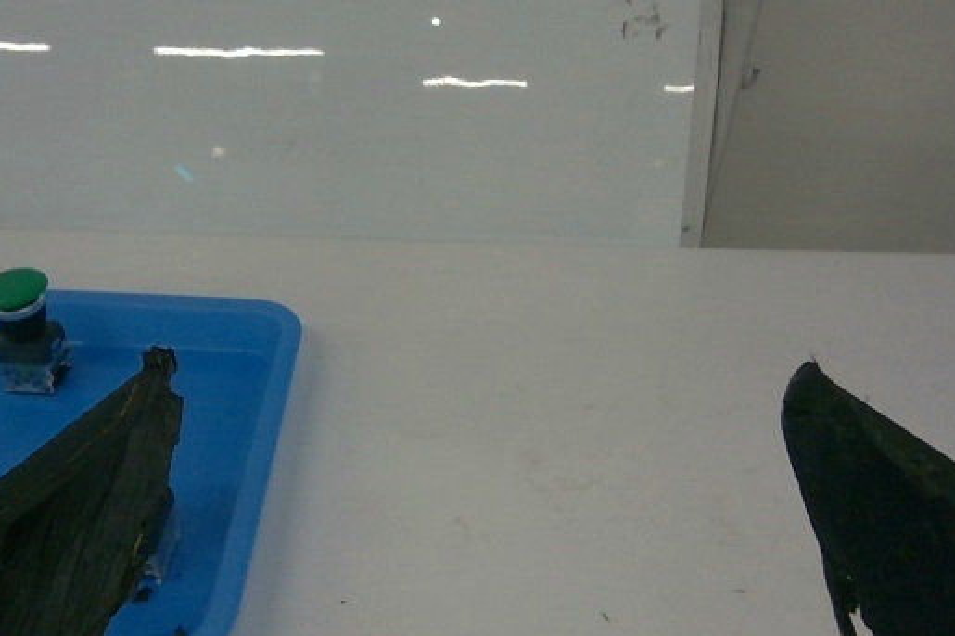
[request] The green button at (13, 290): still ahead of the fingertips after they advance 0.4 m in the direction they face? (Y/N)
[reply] N
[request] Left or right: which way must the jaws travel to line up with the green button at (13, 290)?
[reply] Relative to the end effector, the green button at (13, 290) falls on the left.
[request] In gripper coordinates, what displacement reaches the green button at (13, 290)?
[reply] The fingertips will meet the green button at (13, 290) after a gripper-frame move of 0.248 m left, 0.179 m down and 0.278 m forward.
